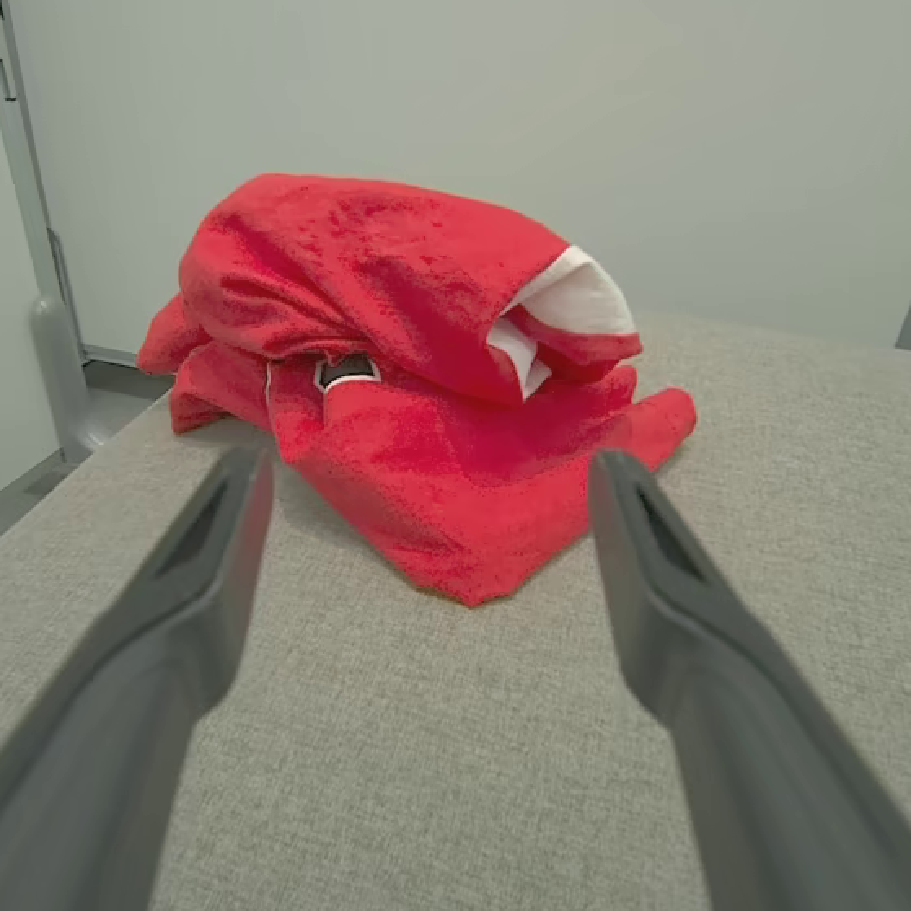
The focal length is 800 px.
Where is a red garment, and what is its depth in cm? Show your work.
Location: (445, 435)
Endpoints: (333, 505), (517, 215)
Apparent size = sqrt((517 - 333)^2 + (505 - 215)^2) = 343 px
Physical size ≈ 12.3 cm
Depth = focal length * physical size / apparent size = 800 * 12.3 / 343 = 28.7 cm
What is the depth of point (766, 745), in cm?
6.6
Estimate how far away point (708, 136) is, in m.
0.70
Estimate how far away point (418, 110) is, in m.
0.77
